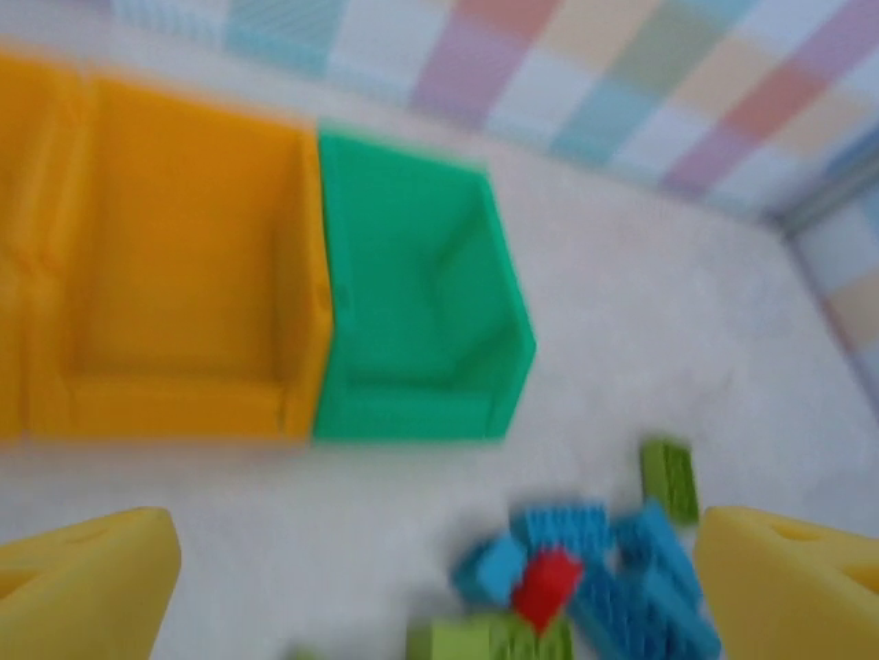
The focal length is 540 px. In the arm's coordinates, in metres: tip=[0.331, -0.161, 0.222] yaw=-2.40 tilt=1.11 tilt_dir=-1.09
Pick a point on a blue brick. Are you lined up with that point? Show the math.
Blue brick: at (486, 576)
Going straight down, the gripper lands at: (231, 633)
Offset right in the image ≈ 0.118 m
Offset up in the image ≈ 0.027 m
Image right, in the arm's axes = (cos(yaw), sin(yaw)) = (cos(-2.40), sin(-2.40)) = (-0.737, -0.675)
Image up, in the arm's axes = (-sin(yaw), cos(yaw)) = (0.675, -0.737)
Move = offset right × image right + offset up × image up = 0.118 × (-0.737, -0.675) + 0.027 × (0.675, -0.737) = (-0.069, -0.100) m
Goal = tip + move = (0.331, -0.161) + (-0.069, -0.100) = (0.262, -0.261) m
Distance to move = √((-0.069)² + (-0.100)²) = 0.121 m
Lined up (within 0.02 m)? 0.121 ≥ 0.02, so no
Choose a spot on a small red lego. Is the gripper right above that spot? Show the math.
Small red lego: at (554, 574)
Going straight down, the gripper lands at: (231, 633)
Offset right in the image ≈ 0.156 m
Offset up in the image ≈ 0.029 m
Image right, in the arm's axes = (cos(yaw), sin(yaw)) = (cos(-2.40), sin(-2.40)) = (-0.737, -0.675)
Image up, in the arm's axes = (-sin(yaw), cos(yaw)) = (0.675, -0.737)
Move = offset right × image right + offset up × image up = 0.156 × (-0.737, -0.675) + 0.029 × (0.675, -0.737) = (-0.095, -0.127) m
Goal = tip + move = (0.331, -0.161) + (-0.095, -0.127) = (0.236, -0.288) m
Distance to move = √((-0.095)² + (-0.127)²) = 0.159 m
Lined up (within 0.02 m)? 0.159 ≥ 0.02, so no
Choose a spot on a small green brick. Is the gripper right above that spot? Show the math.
Small green brick: at (666, 464)
Going straight down, the gripper lands at: (231, 633)
Offset right in the image ≈ 0.283 m
Offset up in the image ≈ 0.116 m
Image right, in the arm's axes = (cos(yaw), sin(yaw)) = (cos(-2.40), sin(-2.40)) = (-0.737, -0.675)
Image up, in the arm's axes = (-sin(yaw), cos(yaw)) = (0.675, -0.737)
Move = offset right × image right + offset up × image up = 0.283 × (-0.737, -0.675) + 0.116 × (0.675, -0.737) = (-0.130, -0.277) m
Goal = tip + move = (0.331, -0.161) + (-0.130, -0.277) = (0.201, -0.438) m
Distance to move = √((-0.130)² + (-0.277)²) = 0.306 m
Lined up (within 0.02 m)? 0.306 ≥ 0.02, so no
